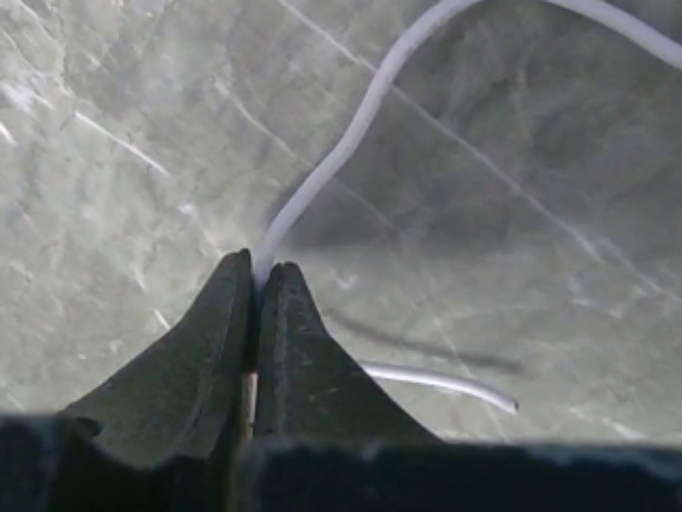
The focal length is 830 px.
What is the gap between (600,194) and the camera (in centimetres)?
13.4

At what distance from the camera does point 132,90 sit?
0.478 ft

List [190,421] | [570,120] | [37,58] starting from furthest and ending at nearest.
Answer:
[37,58] → [570,120] → [190,421]

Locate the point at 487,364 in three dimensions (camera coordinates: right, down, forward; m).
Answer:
(0.029, 0.021, 0.169)

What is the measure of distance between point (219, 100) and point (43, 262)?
7.1cm

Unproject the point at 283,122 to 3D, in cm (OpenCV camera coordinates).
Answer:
(-1.0, -2.3, 14.1)

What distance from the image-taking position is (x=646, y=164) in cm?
12.8

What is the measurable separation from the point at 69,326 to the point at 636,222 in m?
0.13

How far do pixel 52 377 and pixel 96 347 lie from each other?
0.03 m

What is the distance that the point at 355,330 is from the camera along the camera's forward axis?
0.567 ft

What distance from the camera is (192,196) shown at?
0.16 metres

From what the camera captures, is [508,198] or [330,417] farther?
[508,198]

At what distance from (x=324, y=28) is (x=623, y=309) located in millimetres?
72

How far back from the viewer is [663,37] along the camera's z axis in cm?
11.4

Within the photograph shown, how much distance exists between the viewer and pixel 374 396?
0.290 ft

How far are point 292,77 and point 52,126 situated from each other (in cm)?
5.3

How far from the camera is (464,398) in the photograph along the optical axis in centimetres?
17.8

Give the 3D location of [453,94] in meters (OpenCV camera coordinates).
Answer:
(0.017, -0.025, 0.129)

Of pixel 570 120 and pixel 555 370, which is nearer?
pixel 570 120

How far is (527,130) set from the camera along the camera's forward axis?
130 mm

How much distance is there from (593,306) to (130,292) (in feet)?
0.32

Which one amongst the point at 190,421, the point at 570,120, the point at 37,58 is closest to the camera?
the point at 190,421
